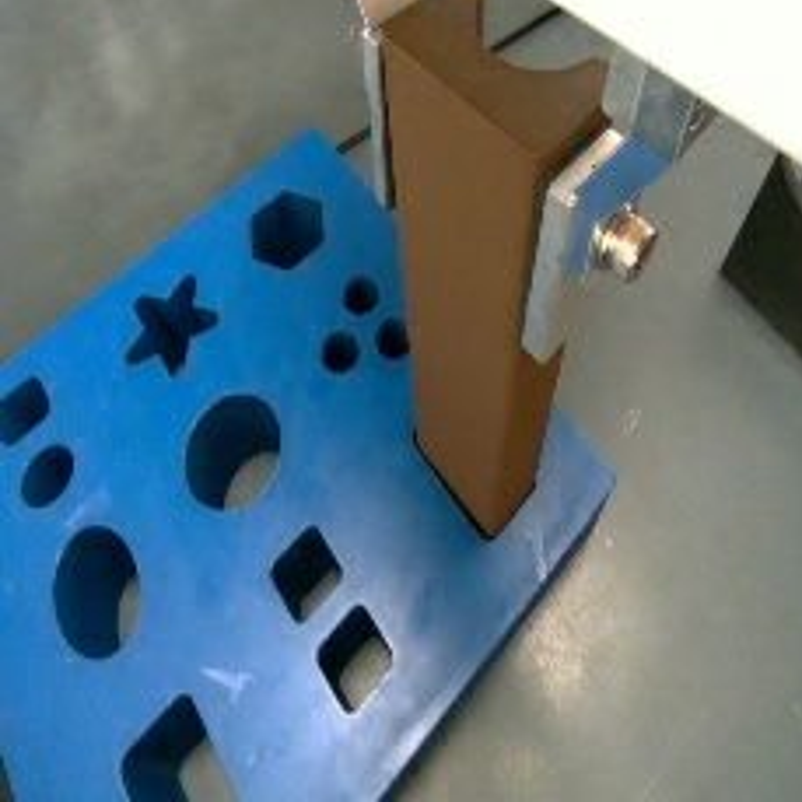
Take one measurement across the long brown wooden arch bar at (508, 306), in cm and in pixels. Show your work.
Real size ≈ 13.9 cm
Edge pixels: (493, 55), (521, 503)
Size in pixels = √((521 - 493)² + (503 - 55)²) = 449 px
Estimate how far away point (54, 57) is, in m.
0.306
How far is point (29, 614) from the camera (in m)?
0.218
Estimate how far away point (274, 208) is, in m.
0.308
